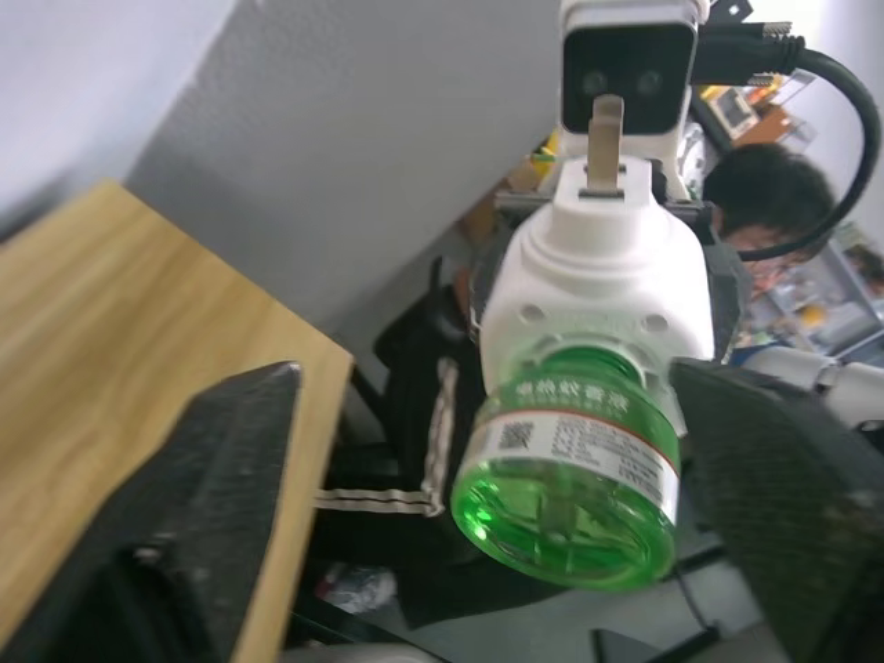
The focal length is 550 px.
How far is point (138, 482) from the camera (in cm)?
6.4
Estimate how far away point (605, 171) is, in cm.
13.9
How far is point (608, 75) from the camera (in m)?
0.183
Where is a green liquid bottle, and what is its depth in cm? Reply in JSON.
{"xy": [567, 489], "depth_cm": 9.7}
